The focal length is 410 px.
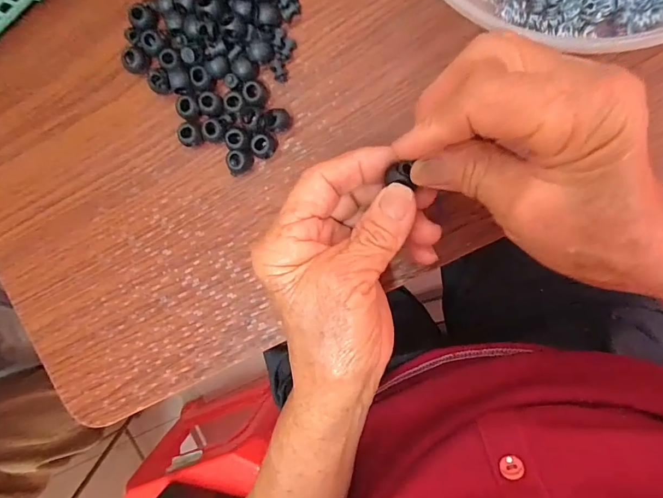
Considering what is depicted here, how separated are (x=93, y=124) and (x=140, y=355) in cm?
16.3

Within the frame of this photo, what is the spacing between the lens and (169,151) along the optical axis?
0.283 m

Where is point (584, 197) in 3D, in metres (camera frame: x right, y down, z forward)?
(0.086, -0.017, 0.138)

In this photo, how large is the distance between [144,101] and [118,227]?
86 mm

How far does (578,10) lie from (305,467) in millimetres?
282

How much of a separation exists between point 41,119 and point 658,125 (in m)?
0.399

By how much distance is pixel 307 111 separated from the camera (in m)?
0.269

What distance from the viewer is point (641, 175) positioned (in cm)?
13.4

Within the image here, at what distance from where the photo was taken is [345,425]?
0.208 metres

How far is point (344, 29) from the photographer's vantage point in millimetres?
260

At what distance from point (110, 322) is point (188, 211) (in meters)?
0.097

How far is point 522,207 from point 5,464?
0.618 metres

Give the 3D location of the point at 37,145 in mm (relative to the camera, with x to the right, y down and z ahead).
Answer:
(-205, -72, 304)

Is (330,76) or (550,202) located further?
(330,76)

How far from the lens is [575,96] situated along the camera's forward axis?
129mm

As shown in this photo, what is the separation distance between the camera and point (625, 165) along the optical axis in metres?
0.131

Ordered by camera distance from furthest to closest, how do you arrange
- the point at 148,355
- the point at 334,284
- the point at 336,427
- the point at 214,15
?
the point at 148,355 > the point at 214,15 > the point at 336,427 > the point at 334,284

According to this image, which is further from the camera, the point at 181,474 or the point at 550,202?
the point at 181,474

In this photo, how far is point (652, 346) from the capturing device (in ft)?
1.021

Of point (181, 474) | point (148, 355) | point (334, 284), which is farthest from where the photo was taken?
point (181, 474)

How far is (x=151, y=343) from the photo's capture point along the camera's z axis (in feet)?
0.961

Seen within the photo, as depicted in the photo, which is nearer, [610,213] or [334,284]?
[610,213]

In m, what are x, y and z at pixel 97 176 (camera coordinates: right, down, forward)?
(-0.161, -0.049, 0.296)
